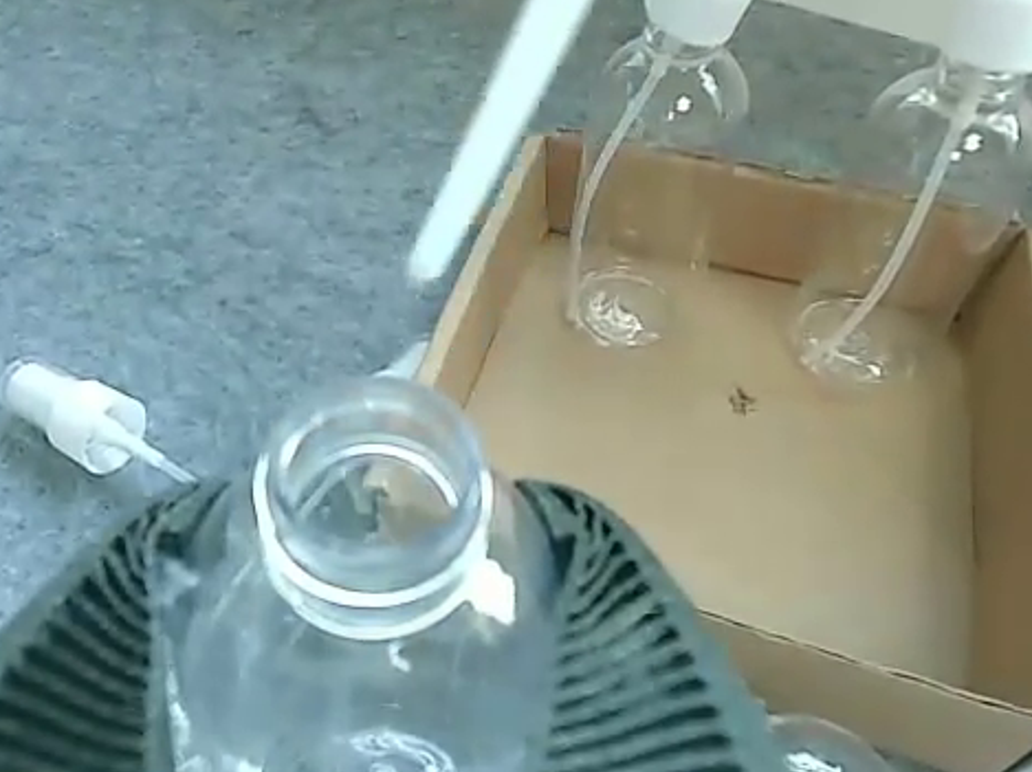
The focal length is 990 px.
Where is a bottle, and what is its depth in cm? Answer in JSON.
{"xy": [672, 93], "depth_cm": 25.3}
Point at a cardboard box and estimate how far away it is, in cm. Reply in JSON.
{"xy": [876, 544], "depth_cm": 26.3}
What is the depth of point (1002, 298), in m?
0.290
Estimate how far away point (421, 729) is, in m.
0.103
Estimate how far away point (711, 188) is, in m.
0.318
